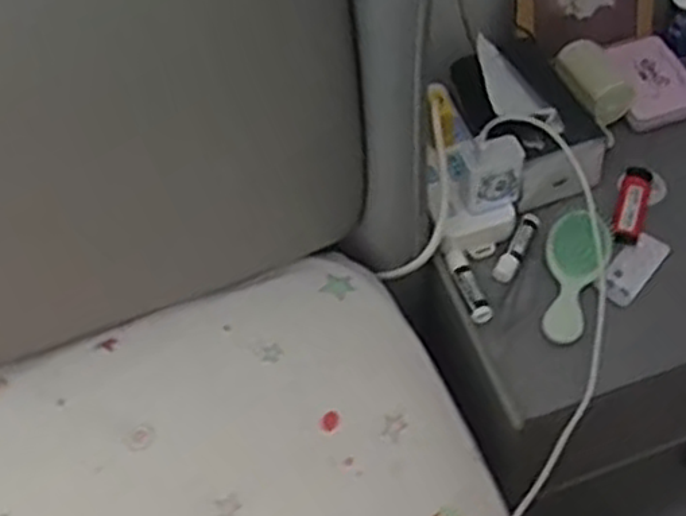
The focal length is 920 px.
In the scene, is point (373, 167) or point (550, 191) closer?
point (373, 167)

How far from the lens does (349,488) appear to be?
0.627 meters

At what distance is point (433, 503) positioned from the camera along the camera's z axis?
0.616 metres

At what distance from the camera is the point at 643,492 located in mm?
1075

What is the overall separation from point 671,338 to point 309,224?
0.378 metres

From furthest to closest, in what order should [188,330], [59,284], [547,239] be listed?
[547,239] > [188,330] > [59,284]

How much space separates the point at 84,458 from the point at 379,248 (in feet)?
0.866

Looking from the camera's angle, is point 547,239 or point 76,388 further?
point 547,239

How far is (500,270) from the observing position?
2.543 ft

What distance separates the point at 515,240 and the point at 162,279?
0.299 m

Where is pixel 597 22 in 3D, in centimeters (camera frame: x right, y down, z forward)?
(24.9, -23.1, 87.9)

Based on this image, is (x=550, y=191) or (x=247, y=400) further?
(x=550, y=191)

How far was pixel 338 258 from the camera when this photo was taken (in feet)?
2.471

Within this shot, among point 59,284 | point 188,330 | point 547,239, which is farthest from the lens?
point 547,239

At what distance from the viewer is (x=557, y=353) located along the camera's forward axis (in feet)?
2.404

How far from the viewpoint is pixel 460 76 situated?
0.819 metres

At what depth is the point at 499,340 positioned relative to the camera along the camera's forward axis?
0.729 m

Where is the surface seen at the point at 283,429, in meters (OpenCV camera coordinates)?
(-0.041, 0.119, 0.658)

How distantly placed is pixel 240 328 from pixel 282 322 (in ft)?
0.102

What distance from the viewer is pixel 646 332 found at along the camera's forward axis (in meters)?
0.851

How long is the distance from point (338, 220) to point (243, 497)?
21.3cm

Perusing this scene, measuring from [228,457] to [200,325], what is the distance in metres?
0.106

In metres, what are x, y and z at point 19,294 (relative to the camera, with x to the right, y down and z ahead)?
(-0.211, 0.023, 0.631)
